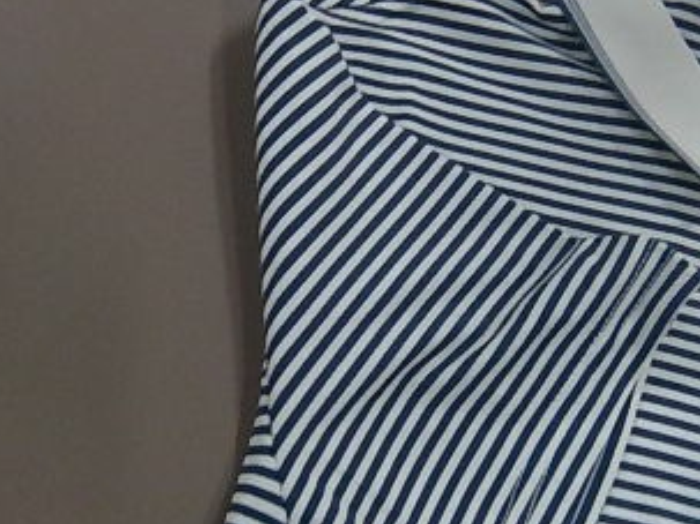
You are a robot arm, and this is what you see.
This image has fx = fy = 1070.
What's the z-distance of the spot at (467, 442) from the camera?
13.5 in, roughly.
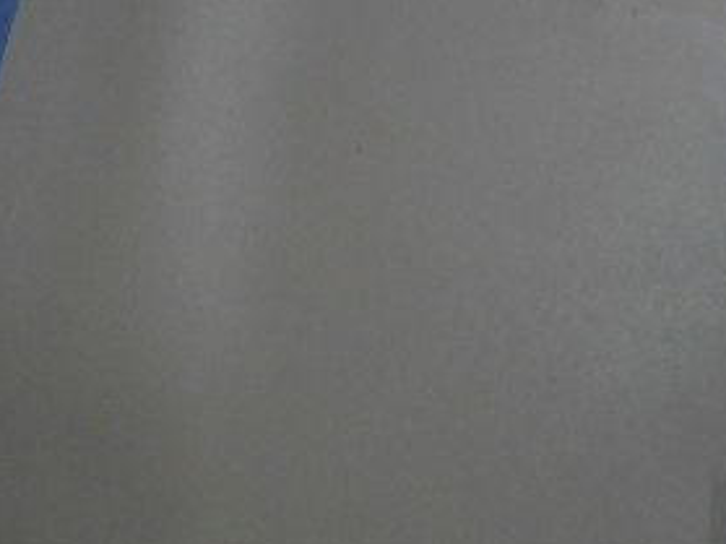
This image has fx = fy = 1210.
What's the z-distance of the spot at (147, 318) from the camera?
14.0 in, roughly.
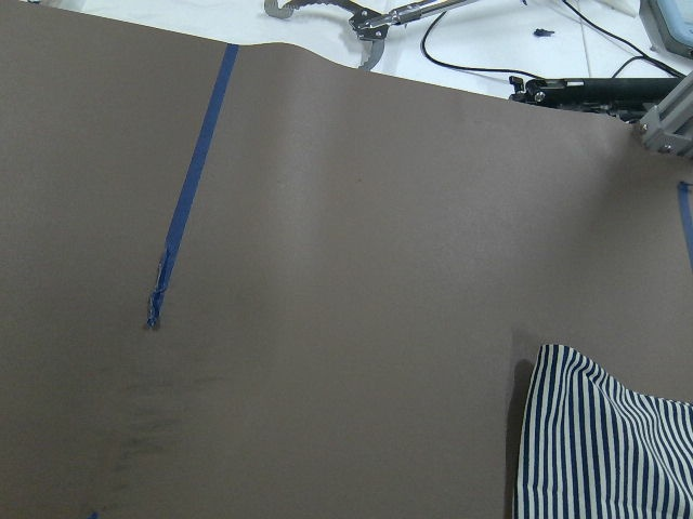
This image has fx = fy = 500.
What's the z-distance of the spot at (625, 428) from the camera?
12.6 in, roughly.
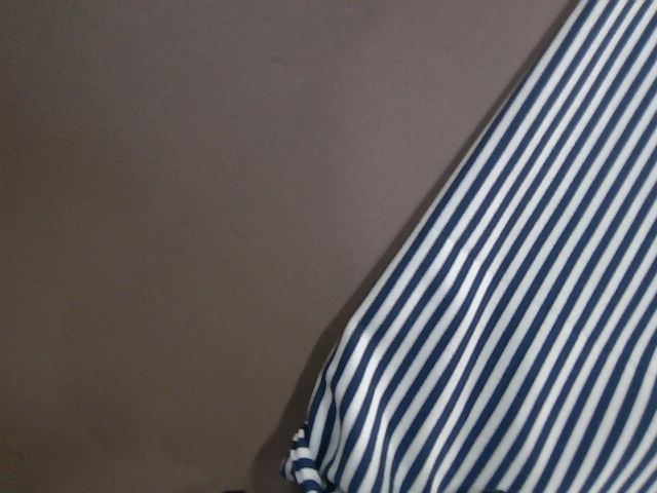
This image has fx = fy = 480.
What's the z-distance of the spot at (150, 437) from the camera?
6.4 in, roughly.
